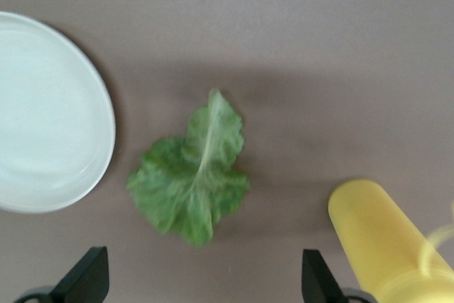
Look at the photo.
jaw alignment to the white plate seen at x=36, y=118 (cm)	left by 18.7 / up by 5.9
lateral correction for the yellow bottle seen at x=382, y=242 (cm)	right by 12.7
the leaf seen at x=186, y=186 side relative to gripper (left/right)	left
gripper advance to level with the white plate seen at x=36, y=118 (cm)	18.3
TCP to the leaf seen at x=186, y=186 along tool axis (cm)	17.5
